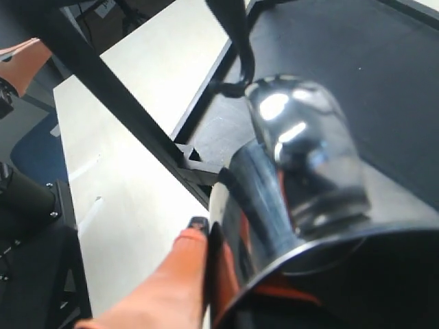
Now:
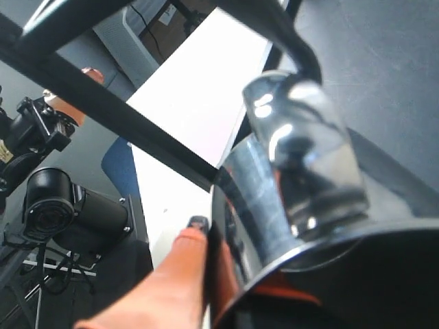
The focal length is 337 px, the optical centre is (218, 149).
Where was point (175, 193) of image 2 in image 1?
[112, 182]
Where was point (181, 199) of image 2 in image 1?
[118, 188]
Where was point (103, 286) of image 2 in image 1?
[20, 272]
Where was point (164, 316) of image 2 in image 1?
on the gripper
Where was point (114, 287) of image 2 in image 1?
[34, 273]
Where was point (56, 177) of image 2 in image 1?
out of view
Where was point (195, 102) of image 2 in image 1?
[138, 96]
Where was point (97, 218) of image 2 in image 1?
[22, 200]
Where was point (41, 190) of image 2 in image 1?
out of view
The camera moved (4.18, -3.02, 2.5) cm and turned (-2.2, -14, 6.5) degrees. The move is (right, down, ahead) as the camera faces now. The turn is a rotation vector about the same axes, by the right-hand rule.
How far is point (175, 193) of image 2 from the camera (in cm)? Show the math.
In image 1: (112, 182)
Lens distortion: small
Corrected for the turn = (112, 182) rotated by (2.2, 14, -6.5) degrees = (201, 174)
Parallax in x = 201 - 175 = 26 px
Pixels from centre = 201 - 218 = -17 px
Depth = (focal length * move right - pixels from centre * move ahead) / parallax = (337 * 4.18 - (-17) * 2.5) / 26 = (1408.66 - (-42.5)) / 26 = 1451.16 / 26 = 55.8 cm
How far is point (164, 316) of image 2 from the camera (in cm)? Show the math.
In image 1: it moves with the camera, so can't triangulate
Depth: about 6.1 cm
